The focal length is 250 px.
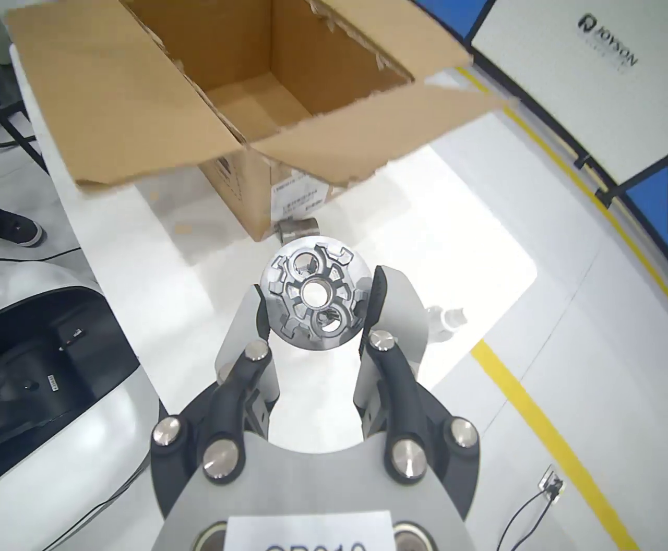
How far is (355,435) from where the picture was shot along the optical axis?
0.298m

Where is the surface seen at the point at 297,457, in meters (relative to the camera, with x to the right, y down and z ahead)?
(-0.007, 0.042, 0.059)

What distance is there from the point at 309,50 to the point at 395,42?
137mm

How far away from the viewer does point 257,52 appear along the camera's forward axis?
42.3cm

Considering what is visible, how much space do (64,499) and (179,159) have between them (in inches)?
26.11

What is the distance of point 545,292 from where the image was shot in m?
1.199

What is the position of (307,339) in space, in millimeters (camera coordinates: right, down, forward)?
(-9, 28, 115)

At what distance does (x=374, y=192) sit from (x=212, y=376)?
35.8cm

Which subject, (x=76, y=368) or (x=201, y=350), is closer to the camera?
(x=201, y=350)

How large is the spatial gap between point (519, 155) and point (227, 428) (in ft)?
7.036

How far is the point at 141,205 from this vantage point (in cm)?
34.3

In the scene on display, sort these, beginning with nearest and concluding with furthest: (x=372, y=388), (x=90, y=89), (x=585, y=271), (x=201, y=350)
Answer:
(x=372, y=388), (x=90, y=89), (x=201, y=350), (x=585, y=271)

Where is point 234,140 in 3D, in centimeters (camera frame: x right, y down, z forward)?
(-7.7, -11.6, 20.4)

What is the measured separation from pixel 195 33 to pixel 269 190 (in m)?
0.314

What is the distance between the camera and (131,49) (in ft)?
0.718

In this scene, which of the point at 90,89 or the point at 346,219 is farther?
the point at 346,219

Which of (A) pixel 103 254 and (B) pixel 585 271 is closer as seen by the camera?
(A) pixel 103 254

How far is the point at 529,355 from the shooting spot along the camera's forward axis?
104.4 cm

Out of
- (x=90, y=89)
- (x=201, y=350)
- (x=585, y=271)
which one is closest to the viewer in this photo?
(x=90, y=89)

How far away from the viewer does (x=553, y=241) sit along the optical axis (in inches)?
52.83

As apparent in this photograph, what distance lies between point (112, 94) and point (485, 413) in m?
1.236

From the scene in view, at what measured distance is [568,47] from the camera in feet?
4.287

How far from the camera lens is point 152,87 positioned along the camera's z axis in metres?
0.202
